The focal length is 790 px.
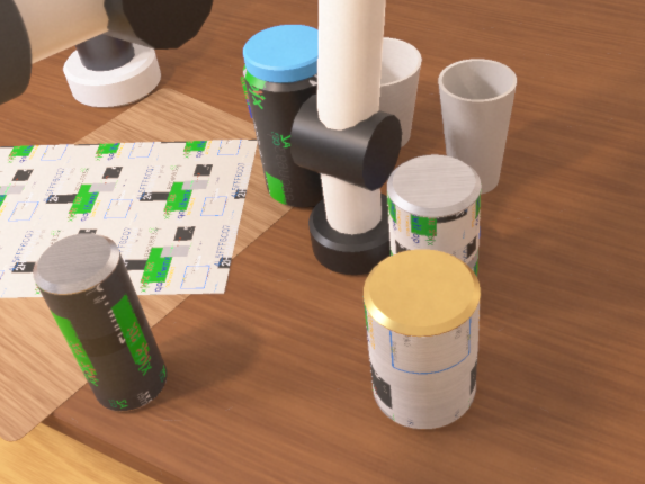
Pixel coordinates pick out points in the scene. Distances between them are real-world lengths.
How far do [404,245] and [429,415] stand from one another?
0.119 meters

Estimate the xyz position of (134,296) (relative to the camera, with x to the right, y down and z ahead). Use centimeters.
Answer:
(-12.4, 3.6, 53.7)

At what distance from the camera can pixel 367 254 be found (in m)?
0.638

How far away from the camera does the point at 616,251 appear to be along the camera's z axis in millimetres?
645

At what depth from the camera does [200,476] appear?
21.26 inches

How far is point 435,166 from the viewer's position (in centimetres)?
55.9

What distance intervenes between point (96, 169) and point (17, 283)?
0.154 metres

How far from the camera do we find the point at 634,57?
33.53 inches

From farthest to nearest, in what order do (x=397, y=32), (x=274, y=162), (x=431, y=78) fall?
(x=397, y=32)
(x=431, y=78)
(x=274, y=162)

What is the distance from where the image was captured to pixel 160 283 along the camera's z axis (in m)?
0.675

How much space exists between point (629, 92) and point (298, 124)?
1.332 ft

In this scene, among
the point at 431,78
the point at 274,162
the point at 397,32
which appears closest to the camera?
the point at 274,162

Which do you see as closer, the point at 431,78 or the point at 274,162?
the point at 274,162

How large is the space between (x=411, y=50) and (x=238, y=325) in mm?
313

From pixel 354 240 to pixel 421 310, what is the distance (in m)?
0.168

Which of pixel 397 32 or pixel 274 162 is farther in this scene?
pixel 397 32

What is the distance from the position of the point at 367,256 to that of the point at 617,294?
20.2cm

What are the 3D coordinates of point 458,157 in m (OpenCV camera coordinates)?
(0.120, -0.075, 0.689)

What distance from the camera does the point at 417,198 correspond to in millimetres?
535

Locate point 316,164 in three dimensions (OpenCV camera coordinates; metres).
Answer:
(-0.004, -0.058, 0.599)

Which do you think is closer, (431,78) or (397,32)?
(431,78)

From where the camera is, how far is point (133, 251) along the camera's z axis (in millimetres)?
707

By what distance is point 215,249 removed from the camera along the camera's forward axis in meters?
0.698
